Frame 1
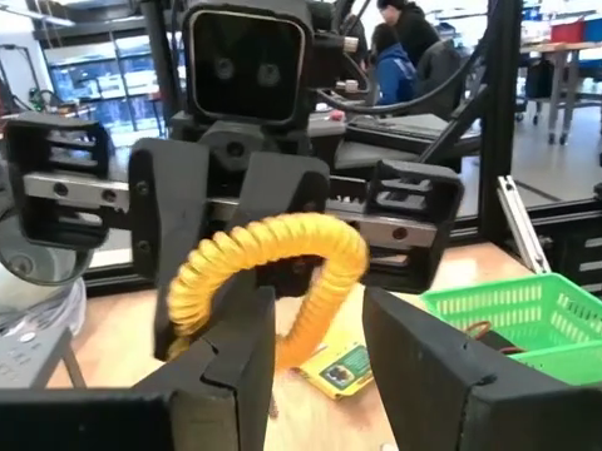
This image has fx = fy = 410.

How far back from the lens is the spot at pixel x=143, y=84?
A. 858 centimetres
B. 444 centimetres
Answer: B
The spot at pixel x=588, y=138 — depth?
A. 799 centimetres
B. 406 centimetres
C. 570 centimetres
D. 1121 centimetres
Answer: B
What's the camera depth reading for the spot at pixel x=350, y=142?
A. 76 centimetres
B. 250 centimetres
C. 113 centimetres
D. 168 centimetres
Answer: C
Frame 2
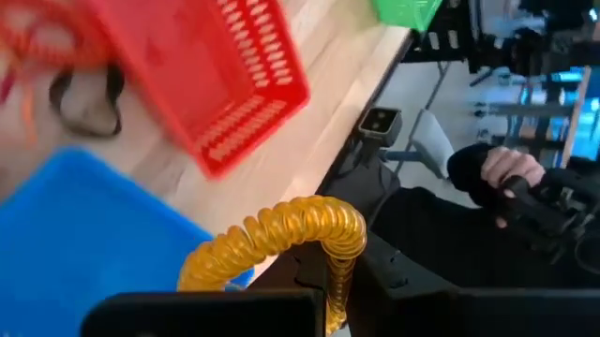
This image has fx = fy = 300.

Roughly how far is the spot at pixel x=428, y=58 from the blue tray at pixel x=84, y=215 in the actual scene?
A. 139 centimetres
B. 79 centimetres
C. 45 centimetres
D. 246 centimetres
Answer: B
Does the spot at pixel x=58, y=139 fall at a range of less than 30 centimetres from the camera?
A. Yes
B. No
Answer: A
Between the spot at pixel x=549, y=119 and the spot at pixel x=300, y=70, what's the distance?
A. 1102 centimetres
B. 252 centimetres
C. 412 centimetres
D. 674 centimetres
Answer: C
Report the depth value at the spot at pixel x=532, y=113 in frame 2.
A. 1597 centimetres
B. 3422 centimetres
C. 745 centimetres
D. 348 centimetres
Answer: D
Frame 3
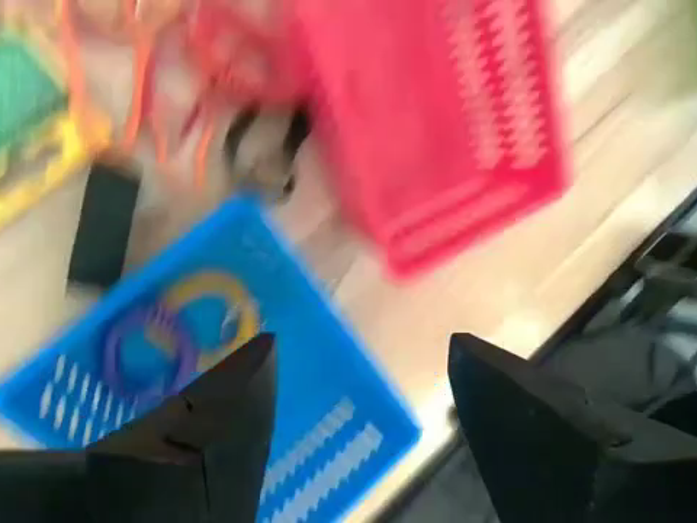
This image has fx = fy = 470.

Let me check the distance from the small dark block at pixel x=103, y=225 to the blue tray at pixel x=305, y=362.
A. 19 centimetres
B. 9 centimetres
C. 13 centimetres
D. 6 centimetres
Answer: C
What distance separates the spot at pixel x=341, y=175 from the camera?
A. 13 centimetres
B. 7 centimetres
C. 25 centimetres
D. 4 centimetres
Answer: C
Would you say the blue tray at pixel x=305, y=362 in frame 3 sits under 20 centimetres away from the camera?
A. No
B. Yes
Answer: A
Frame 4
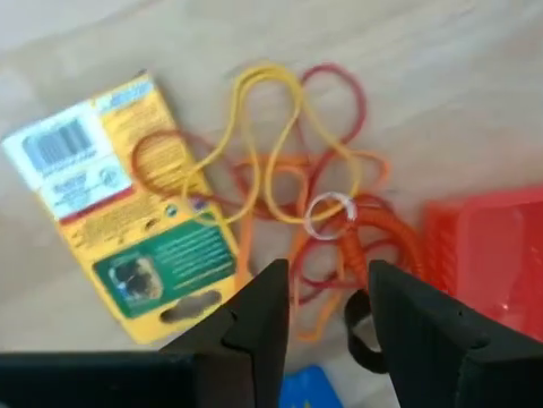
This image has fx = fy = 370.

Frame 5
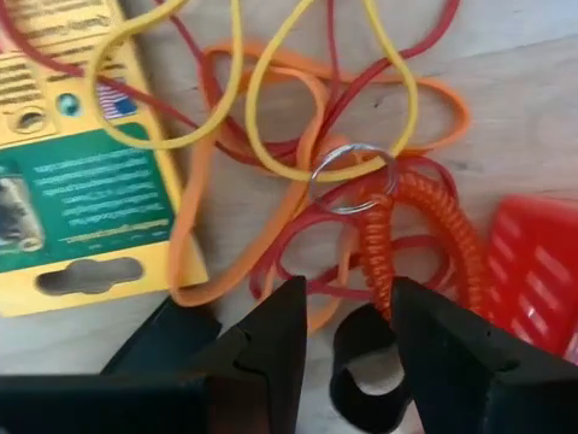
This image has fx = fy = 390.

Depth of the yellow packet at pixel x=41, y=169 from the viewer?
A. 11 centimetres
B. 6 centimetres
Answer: A
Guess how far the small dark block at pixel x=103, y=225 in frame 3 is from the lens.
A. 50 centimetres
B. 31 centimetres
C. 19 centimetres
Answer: C
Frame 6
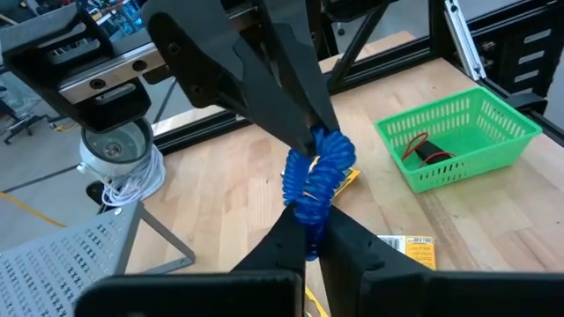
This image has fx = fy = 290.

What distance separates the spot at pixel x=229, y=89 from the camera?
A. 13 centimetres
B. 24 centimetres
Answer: A
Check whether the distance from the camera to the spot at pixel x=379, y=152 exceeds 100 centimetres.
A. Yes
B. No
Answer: B
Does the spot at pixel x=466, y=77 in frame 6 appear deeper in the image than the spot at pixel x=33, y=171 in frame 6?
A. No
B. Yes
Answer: A
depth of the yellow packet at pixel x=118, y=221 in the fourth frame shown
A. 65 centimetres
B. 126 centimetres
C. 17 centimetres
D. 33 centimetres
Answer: C
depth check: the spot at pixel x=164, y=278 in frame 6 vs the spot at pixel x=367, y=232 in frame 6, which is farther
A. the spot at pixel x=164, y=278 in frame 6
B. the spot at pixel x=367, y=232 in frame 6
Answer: B
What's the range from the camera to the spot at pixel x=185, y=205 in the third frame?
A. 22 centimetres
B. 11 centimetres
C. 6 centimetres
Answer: A
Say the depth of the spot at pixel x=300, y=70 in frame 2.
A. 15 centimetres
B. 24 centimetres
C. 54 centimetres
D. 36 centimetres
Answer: B
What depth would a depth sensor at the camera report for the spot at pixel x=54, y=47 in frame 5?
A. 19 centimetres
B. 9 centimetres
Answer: B
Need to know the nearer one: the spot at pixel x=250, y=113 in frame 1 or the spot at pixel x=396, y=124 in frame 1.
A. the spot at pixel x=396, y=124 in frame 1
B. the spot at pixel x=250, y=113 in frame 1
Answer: B
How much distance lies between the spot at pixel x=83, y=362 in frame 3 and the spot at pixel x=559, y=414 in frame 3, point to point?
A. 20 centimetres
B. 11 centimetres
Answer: A
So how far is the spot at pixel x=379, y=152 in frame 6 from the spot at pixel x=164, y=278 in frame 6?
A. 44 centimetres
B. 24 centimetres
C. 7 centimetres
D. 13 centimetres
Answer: A
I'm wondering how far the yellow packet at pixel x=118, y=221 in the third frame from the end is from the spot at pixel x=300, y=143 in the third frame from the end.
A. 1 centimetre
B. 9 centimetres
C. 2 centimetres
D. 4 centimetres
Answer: B
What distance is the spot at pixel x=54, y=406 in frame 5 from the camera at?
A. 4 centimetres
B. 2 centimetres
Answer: A
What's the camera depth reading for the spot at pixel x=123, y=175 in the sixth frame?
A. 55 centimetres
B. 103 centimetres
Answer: A
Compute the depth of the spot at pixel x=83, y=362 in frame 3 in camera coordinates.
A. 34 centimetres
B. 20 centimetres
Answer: B
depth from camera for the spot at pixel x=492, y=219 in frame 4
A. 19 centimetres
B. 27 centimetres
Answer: A
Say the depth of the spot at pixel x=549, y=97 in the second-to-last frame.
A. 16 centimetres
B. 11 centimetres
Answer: B
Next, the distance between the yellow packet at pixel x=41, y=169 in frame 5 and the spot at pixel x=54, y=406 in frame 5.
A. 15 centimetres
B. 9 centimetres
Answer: B
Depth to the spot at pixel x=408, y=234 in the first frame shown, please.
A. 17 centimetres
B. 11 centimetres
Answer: A
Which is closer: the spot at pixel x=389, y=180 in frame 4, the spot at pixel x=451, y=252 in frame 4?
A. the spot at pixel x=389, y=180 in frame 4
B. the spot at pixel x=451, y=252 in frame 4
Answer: B
